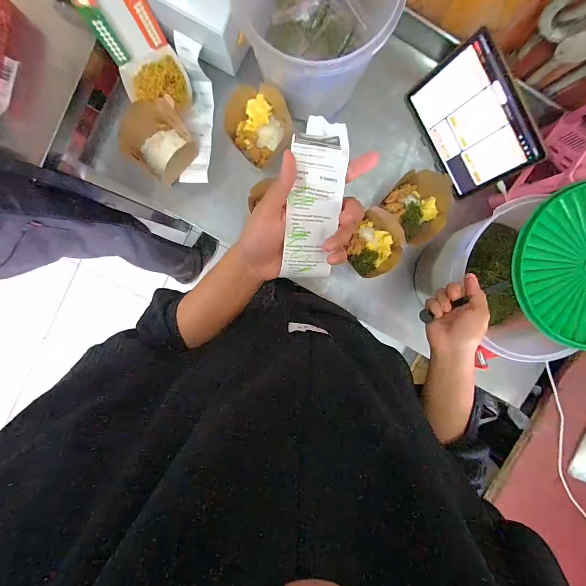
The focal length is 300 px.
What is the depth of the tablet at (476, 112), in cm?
57.9
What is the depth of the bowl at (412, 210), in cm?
61.9
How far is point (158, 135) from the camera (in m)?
0.573
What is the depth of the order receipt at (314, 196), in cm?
29.5
